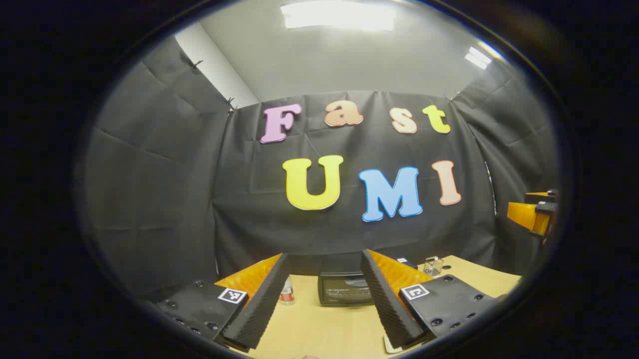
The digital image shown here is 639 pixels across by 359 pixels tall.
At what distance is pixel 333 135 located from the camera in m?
0.997

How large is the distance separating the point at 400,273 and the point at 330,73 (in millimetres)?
2733

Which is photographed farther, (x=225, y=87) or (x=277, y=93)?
(x=277, y=93)

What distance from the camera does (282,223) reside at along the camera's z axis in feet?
2.788

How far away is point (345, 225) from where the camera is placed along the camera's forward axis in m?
0.815

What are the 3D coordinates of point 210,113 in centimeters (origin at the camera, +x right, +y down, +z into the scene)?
(-86.4, -61.9, 94.7)

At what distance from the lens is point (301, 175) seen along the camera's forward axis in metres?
0.923

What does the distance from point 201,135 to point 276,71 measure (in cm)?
197.4

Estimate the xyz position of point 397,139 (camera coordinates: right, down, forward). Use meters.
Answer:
(0.509, -0.315, 0.925)

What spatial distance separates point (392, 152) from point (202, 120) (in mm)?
1350

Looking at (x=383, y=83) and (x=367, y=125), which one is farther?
(x=383, y=83)

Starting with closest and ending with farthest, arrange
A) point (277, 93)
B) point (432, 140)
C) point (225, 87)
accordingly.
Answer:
point (432, 140) < point (225, 87) < point (277, 93)

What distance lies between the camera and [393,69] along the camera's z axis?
165.7 centimetres

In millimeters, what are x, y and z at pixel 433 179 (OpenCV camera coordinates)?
(703, -21, 808)

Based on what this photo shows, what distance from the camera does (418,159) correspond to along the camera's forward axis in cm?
86.3

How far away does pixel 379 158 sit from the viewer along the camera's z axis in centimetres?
89.9

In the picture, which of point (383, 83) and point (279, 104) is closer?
point (279, 104)

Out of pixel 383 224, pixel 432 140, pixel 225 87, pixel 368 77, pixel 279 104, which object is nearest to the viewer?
pixel 383 224

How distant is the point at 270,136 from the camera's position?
1.077 meters

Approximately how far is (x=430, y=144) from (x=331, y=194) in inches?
31.53

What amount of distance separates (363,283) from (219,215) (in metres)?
0.934

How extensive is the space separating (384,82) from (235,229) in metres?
2.906

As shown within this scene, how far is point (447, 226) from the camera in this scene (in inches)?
27.56
